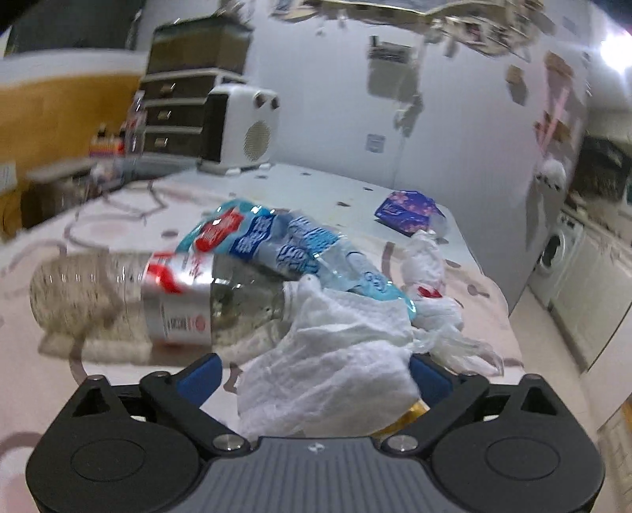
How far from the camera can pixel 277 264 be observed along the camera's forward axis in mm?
231

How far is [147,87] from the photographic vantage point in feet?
2.214

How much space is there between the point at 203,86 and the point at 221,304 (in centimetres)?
80.3

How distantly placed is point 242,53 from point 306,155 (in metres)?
0.440

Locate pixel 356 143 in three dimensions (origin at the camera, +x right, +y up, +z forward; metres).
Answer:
(0.131, 0.457, 0.843)

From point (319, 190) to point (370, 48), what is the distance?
0.493 m

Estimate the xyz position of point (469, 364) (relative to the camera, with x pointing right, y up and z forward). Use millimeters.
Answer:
(136, -67, 228)

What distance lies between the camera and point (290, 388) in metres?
0.146

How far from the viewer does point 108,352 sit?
18.2 centimetres

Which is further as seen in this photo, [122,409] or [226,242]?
[226,242]

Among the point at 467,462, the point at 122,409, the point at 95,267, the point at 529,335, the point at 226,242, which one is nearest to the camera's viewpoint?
the point at 467,462

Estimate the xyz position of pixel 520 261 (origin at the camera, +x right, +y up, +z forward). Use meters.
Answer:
(0.720, 0.095, 0.847)

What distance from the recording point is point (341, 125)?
82.7 centimetres

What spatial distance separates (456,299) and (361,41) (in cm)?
84.4

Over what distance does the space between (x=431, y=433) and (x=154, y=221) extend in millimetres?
434

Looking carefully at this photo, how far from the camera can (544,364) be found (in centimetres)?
142.0

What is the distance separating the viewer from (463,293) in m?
0.352

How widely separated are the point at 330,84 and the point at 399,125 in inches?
10.09

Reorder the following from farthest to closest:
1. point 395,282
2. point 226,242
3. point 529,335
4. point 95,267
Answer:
point 529,335 → point 395,282 → point 226,242 → point 95,267

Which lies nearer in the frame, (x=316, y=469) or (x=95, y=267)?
(x=316, y=469)

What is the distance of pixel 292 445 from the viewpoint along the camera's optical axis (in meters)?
0.059

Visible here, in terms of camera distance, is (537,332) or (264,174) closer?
(264,174)

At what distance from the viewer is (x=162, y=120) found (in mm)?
727
